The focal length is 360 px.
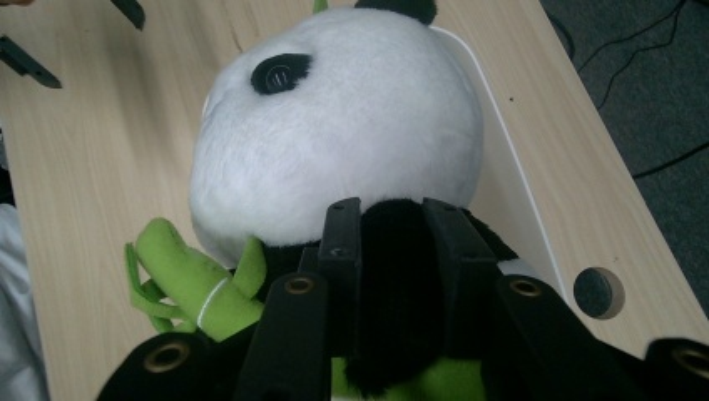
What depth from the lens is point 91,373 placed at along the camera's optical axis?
13.23 inches

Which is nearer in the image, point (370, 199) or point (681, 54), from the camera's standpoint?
point (370, 199)

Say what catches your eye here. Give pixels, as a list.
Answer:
- green bamboo sprig [188, 279]

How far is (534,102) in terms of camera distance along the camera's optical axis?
0.388 m

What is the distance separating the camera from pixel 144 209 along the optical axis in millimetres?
367

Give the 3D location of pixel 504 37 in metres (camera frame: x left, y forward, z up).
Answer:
(-0.168, 0.404, 0.182)

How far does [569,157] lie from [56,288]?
0.530 meters

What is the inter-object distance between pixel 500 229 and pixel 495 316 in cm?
31.5

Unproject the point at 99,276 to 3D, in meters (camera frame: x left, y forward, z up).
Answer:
(0.249, 0.353, -0.075)

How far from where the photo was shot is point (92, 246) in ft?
1.177

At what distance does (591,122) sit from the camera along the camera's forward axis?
385 mm

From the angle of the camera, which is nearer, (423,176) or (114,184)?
(423,176)

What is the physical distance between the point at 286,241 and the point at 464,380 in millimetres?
63

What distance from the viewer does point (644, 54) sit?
48.07 inches

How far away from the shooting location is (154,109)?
38.8 cm

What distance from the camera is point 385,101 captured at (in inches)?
4.69

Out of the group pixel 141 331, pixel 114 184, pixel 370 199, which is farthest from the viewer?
pixel 114 184

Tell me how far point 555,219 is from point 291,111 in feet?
1.105
